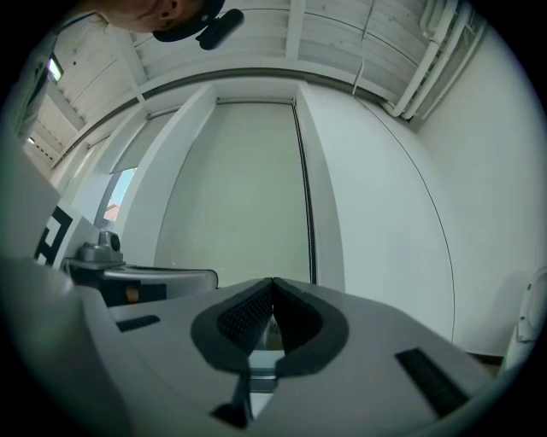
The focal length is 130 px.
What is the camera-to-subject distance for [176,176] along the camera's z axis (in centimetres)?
60.1

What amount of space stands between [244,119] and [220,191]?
675 mm

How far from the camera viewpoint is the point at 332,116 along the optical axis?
0.628 meters

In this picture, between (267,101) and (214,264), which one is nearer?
(214,264)

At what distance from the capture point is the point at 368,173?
46.7 cm

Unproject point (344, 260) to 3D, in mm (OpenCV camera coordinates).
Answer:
(200, 125, 329)

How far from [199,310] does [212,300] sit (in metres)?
0.011

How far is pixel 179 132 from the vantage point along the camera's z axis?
0.556 metres

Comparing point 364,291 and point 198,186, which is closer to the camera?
point 364,291

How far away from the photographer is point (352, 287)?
303 millimetres

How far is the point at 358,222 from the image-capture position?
0.377 m

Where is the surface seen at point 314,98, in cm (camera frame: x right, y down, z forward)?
(28.6, -84.7, 71.1)

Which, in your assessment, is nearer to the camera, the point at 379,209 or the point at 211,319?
the point at 211,319

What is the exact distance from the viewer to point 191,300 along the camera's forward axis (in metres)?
0.062

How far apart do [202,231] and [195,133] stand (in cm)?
70.2

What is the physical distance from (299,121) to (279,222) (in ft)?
2.707

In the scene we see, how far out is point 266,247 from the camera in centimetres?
52.2

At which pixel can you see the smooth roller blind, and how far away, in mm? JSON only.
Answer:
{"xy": [240, 189], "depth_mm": 611}
